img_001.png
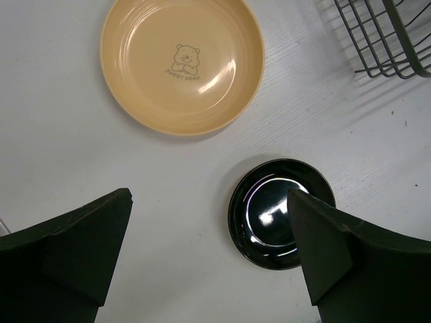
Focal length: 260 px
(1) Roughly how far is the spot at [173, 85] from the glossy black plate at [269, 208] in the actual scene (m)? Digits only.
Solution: 0.208
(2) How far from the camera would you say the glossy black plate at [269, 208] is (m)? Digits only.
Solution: 0.360
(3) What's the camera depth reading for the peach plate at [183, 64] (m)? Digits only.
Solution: 0.339
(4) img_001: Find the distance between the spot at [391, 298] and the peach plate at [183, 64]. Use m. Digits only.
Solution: 0.332
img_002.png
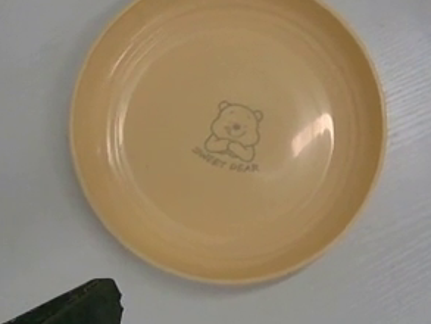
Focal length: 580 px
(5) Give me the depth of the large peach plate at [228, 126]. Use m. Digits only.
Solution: 0.393
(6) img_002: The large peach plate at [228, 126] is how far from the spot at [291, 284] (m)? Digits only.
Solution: 0.114
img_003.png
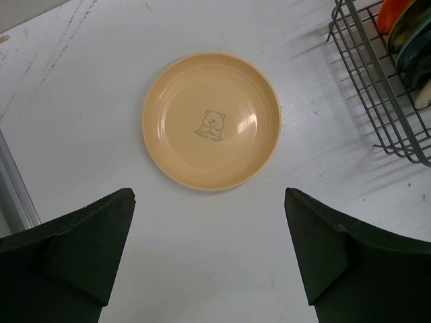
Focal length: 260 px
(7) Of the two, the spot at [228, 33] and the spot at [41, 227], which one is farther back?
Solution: spot at [228, 33]
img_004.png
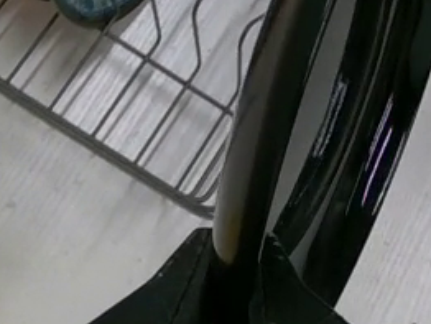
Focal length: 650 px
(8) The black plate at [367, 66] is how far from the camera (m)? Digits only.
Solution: 0.171
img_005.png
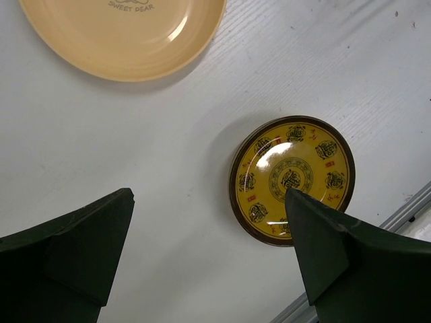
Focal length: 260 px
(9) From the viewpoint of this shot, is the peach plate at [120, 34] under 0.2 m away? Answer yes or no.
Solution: no
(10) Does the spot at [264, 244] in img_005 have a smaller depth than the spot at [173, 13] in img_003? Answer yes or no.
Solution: yes
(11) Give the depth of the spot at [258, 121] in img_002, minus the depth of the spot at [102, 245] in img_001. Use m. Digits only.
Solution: 0.277
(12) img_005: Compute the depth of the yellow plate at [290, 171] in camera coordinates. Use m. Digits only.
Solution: 0.305
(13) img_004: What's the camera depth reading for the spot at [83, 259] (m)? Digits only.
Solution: 0.402
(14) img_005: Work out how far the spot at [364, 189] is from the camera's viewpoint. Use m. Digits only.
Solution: 0.344
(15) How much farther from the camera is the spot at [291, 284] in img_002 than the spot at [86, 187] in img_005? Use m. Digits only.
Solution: 0.078
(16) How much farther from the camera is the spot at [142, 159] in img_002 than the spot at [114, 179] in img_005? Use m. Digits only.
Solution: 0.092
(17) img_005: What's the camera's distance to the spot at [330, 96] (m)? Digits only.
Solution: 0.317
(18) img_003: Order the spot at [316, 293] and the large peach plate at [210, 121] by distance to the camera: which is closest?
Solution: spot at [316, 293]
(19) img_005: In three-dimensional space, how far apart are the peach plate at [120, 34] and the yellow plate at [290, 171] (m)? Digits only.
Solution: 0.236
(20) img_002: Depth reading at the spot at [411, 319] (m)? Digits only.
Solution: 0.365
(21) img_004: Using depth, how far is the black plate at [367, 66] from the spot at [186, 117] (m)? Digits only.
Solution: 0.267
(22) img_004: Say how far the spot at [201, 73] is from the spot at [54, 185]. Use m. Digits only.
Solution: 0.121
